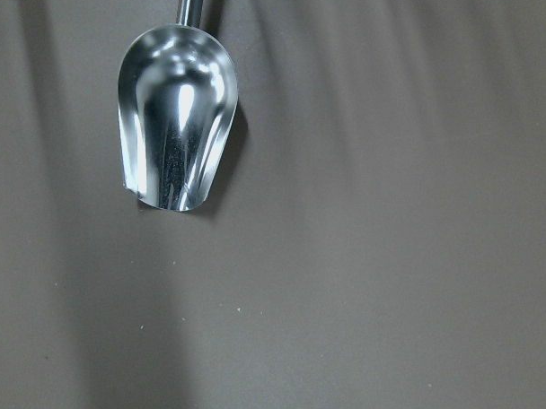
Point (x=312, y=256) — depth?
about 14.3 inches
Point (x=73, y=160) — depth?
about 14.2 inches
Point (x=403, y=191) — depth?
about 14.6 inches
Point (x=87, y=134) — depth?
about 14.3 inches
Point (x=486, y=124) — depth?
about 14.9 inches
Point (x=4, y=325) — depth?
about 13.7 inches
